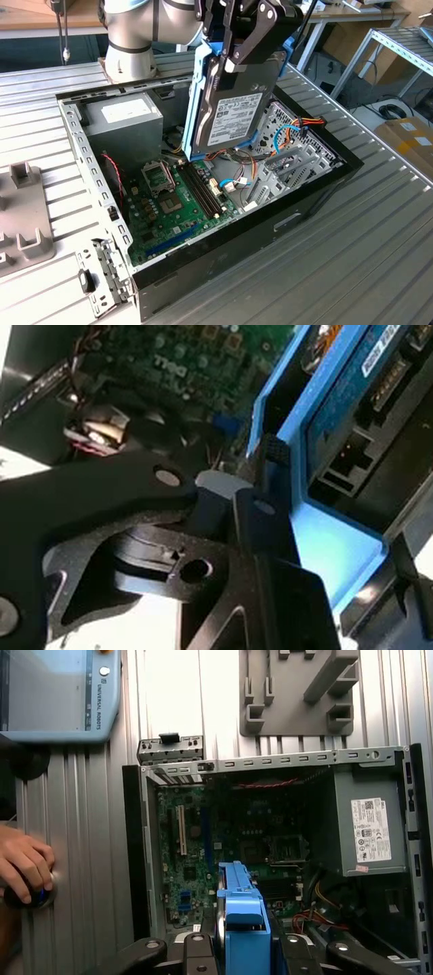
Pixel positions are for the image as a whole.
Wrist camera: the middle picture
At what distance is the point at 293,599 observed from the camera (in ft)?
0.290

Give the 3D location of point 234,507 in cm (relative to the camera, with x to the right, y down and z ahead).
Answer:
(0.4, 0.4, 11.6)

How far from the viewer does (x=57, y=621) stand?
101 millimetres

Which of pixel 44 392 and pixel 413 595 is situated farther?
pixel 44 392

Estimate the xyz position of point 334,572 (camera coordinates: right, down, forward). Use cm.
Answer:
(3.0, 2.2, 14.4)

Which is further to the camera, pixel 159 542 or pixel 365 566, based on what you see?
pixel 365 566

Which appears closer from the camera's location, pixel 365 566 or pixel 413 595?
pixel 413 595

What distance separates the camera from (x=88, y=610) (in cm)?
10.9

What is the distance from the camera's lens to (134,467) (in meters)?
0.109

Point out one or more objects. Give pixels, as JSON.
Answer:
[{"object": "blue carrier", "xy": [406, 325]}]

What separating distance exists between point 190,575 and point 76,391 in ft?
1.113

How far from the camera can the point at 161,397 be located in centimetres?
44.7

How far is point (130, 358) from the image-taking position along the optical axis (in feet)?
1.513

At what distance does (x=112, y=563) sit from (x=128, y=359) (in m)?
0.374

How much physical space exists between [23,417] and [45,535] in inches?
12.48

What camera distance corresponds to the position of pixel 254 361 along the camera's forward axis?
1.491 ft

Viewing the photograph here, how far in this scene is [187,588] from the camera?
111mm

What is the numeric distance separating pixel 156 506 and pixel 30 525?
0.078 ft
